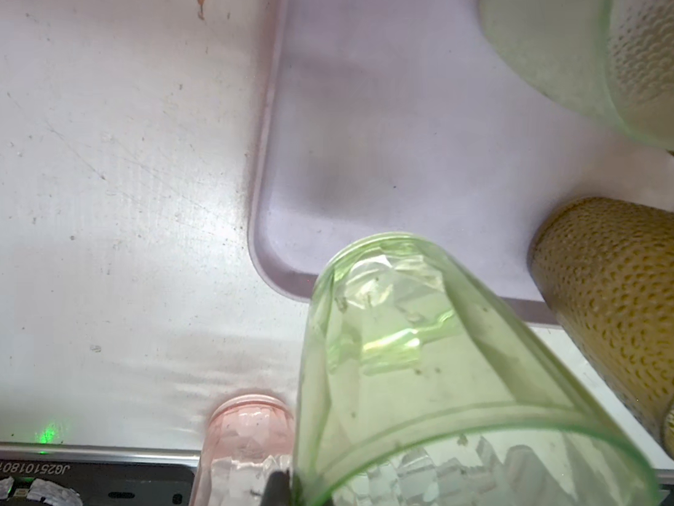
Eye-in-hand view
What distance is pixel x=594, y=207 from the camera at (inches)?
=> around 8.2 in
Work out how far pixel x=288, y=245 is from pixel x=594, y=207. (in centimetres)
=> around 14.4 cm
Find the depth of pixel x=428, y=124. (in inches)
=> around 7.4 in
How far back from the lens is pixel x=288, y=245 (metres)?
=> around 0.199 m
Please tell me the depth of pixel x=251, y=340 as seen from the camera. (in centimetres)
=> around 22.4 cm
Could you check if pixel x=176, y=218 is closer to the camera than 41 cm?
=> yes
